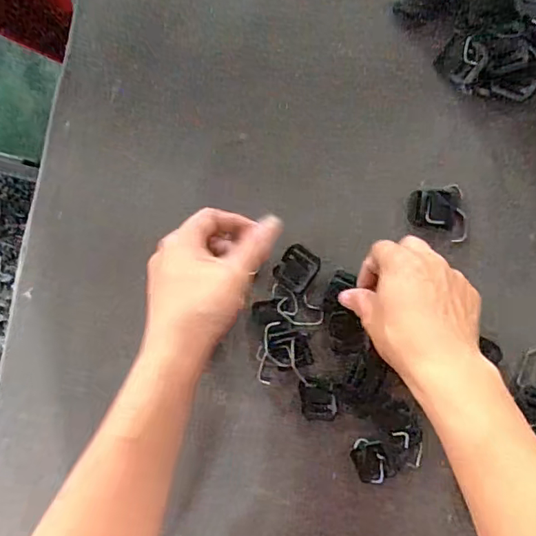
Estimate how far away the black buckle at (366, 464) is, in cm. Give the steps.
Edges: (367, 438), (367, 483)
Real size ≈ 3.5 cm
Apparent size = 483 - 438 = 45 px
Focal length ≈ 520 px
Depth = focal length · real size / apparent size = 520 · 3.5 / 45 = 40.4 cm
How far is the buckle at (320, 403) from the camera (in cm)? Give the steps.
Edges: (318, 381), (318, 420)
Real size ≈ 3.1 cm
Apparent size = 420 - 381 = 39 px
Depth = focal length · real size / apparent size = 520 · 3.1 / 39 = 41.3 cm
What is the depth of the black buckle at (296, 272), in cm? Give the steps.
Edges: (309, 250), (284, 288)
Real size ≈ 3.6 cm
Apparent size = √((309 - 284)² + (288 - 250)²) = 45 px
Depth = focal length · real size / apparent size = 520 · 3.6 / 45 = 41.6 cm
